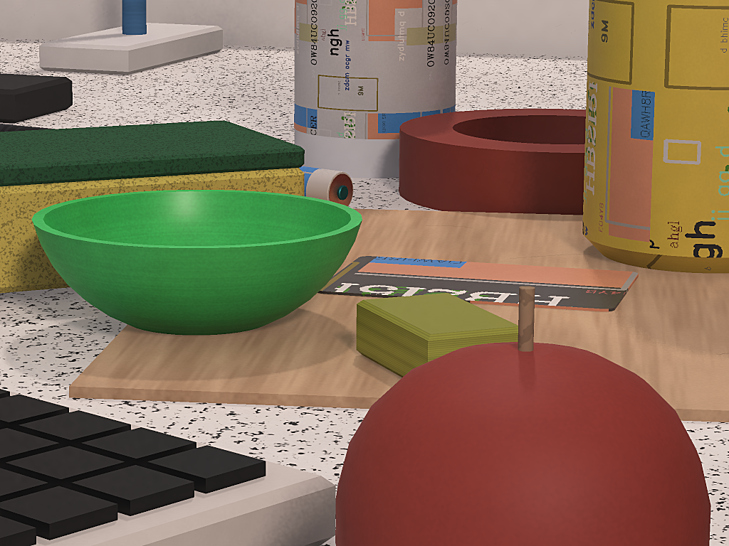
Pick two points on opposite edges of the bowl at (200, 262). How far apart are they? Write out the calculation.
True span ≈ 7.6 cm
Endpoints: (50, 262), (342, 262)
Span in pixels = 342 − 50 = 292 px
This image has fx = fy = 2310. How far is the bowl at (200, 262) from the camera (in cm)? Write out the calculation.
Depth = focal length × true span / span in pixels = 2310 × 7.6 / 292 = 60.1 cm
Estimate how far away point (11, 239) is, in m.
0.652
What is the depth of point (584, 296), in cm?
65.4
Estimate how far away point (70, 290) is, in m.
0.674
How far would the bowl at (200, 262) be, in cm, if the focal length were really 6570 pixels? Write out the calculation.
Depth = focal length × true span / span in pixels = 6570 × 7.6 / 292 = 171.0 cm
